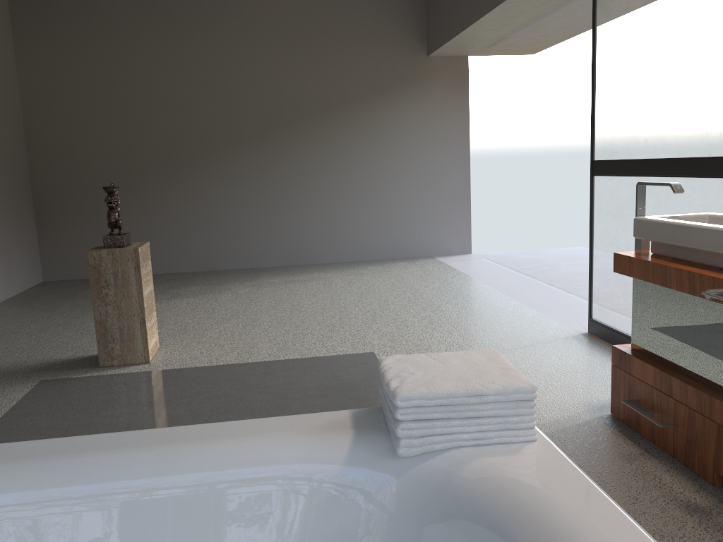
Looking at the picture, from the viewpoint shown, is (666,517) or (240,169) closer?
(666,517)

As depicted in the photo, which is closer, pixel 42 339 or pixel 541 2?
pixel 42 339

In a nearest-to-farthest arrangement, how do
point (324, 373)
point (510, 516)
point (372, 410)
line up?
point (510, 516) < point (372, 410) < point (324, 373)

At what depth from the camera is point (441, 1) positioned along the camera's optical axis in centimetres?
647

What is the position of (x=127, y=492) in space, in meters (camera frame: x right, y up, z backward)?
(-0.50, -0.48, -1.33)

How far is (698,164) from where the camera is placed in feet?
9.40

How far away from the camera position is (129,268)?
3637mm

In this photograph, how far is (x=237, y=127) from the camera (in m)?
6.99

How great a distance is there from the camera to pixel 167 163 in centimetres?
694

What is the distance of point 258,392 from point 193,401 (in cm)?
32

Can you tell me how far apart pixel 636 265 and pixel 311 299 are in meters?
3.29

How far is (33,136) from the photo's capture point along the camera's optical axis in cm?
670

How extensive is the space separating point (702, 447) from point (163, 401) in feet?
7.73

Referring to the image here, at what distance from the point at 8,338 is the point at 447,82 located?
205 inches

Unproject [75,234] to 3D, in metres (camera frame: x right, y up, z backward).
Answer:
(-3.16, 0.33, -6.91)

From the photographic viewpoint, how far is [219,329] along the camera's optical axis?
446cm

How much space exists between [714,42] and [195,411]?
4592 mm

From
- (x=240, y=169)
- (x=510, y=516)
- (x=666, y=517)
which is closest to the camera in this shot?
(x=510, y=516)

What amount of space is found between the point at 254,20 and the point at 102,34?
5.28 ft

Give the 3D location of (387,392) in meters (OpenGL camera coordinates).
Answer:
(0.06, -0.28, -1.37)

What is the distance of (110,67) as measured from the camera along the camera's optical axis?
264 inches

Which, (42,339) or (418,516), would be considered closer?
(418,516)

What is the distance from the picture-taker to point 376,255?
743cm
